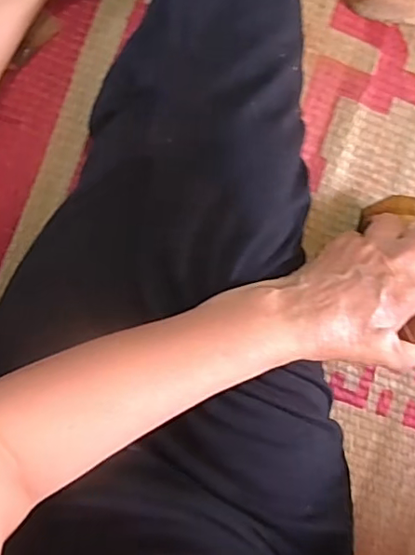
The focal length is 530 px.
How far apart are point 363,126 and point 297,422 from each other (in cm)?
32.4

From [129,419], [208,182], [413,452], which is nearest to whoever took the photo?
[129,419]

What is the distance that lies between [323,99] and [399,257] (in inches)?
9.72

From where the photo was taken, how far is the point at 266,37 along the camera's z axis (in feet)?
1.213

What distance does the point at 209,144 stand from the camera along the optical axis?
360mm

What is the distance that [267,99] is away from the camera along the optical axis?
36.4cm

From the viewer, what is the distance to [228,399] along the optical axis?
38.9 cm

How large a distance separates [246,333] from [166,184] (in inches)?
4.73

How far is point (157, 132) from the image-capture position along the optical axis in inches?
15.22

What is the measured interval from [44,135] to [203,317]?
11.02 inches

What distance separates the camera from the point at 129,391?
1.040 ft

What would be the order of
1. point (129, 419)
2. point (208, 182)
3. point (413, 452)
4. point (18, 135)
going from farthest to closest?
point (413, 452) > point (18, 135) > point (208, 182) > point (129, 419)

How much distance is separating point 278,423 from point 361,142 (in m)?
0.317

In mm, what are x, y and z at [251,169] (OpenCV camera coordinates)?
(30, -76, 358)

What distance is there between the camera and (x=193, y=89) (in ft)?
1.223

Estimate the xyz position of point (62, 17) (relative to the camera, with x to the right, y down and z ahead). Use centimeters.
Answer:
(-14.5, -26.1, 49.4)

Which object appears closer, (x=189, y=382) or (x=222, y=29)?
(x=189, y=382)

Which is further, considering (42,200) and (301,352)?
(42,200)

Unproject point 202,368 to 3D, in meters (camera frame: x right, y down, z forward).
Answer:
(-0.004, 0.054, 0.333)

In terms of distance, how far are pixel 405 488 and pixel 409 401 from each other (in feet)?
0.292

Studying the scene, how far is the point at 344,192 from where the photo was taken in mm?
559

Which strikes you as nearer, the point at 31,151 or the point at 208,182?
the point at 208,182

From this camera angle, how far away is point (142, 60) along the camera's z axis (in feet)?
1.417
